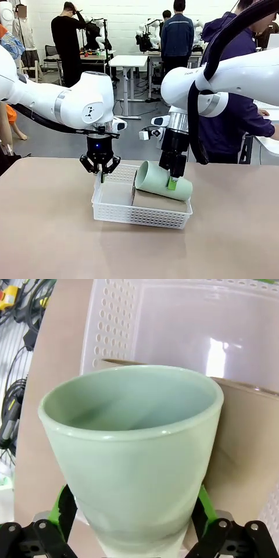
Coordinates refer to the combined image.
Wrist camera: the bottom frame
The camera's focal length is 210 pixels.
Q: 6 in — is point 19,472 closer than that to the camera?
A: Nope
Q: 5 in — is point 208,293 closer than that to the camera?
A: Nope
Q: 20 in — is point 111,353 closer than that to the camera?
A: Yep
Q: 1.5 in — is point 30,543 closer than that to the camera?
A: Nope
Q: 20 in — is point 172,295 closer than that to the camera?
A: Yep
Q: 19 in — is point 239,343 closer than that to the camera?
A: Yep
